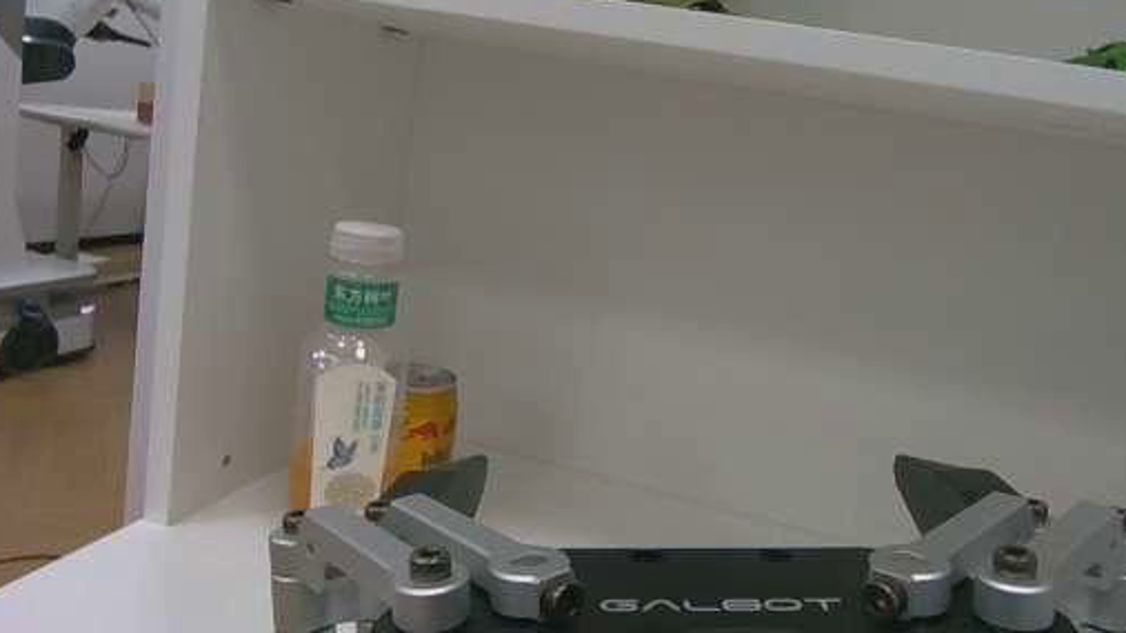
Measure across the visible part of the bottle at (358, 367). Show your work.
Real span ~ 5.7 cm
Opposite edges: (300, 362), (402, 371)
Span in the image = sqrt((402 - 300)**2 + (371 - 362)**2) = 102 px
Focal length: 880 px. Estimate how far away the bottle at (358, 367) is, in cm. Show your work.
Depth = focal length * real span / span in the image = 880 * 5.7 / 102 = 49.2 cm
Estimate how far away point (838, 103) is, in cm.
62.3
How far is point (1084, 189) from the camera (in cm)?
59.8
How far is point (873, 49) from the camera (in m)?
0.40
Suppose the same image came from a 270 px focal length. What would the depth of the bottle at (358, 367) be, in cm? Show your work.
Depth = focal length * real span / span in the image = 270 * 5.7 / 102 = 15.1 cm
